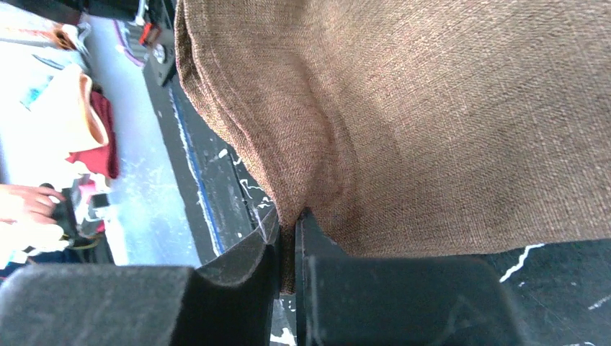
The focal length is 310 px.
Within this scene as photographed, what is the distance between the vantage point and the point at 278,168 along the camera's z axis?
0.456 feet

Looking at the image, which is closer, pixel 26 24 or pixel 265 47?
pixel 265 47

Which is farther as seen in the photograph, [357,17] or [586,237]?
[357,17]

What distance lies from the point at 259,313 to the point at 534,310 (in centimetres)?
12.3

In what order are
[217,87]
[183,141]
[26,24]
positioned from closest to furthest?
[217,87] < [183,141] < [26,24]

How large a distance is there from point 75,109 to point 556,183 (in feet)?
2.073

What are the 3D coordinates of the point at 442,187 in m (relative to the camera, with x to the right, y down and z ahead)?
(0.061, 0.005, 0.139)

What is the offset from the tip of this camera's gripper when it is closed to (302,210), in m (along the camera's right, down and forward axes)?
(0.006, -0.002, -0.011)

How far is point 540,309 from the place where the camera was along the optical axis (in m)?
0.125

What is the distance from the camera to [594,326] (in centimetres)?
11.4

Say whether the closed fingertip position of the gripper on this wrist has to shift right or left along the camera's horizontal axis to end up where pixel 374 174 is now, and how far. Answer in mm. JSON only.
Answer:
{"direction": "right", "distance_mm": 43}

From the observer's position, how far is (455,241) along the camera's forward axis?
0.138m

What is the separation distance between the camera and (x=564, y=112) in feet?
0.352

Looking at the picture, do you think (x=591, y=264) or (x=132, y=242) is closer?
(x=591, y=264)

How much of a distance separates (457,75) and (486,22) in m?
0.021

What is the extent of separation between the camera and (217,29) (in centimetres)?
15.3

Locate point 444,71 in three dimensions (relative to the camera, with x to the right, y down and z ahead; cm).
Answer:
(5.9, -4.4, 13.2)

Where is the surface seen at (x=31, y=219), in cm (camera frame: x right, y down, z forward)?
(-67.0, 10.6, 75.3)

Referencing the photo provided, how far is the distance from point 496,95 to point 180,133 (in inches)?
12.06

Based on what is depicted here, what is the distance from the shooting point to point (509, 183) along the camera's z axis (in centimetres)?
12.2

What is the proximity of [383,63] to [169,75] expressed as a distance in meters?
0.268

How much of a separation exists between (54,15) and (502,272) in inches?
15.98

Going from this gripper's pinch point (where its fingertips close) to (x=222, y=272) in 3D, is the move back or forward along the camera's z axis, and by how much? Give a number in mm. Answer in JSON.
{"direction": "back", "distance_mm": 76}

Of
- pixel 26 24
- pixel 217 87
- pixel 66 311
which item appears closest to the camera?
pixel 66 311

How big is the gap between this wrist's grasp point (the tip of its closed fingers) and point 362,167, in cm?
4.6

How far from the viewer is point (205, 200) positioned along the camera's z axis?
323 mm

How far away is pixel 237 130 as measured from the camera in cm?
14.7
